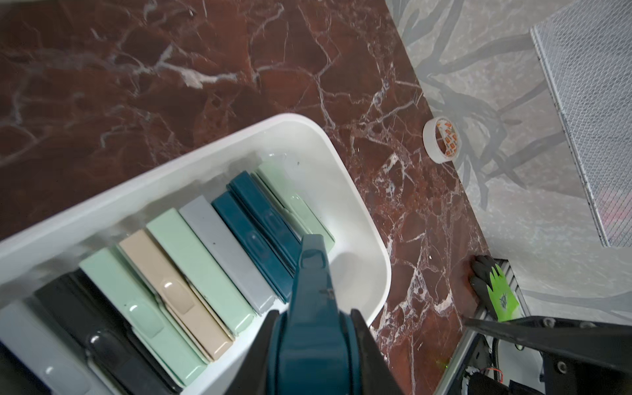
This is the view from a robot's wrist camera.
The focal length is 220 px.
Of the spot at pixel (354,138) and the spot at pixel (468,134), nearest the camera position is the spot at pixel (354,138).
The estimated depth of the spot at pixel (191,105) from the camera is 263 millimetres.
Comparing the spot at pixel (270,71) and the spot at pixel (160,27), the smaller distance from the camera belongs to the spot at pixel (160,27).
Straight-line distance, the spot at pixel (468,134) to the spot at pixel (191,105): 576 millimetres.
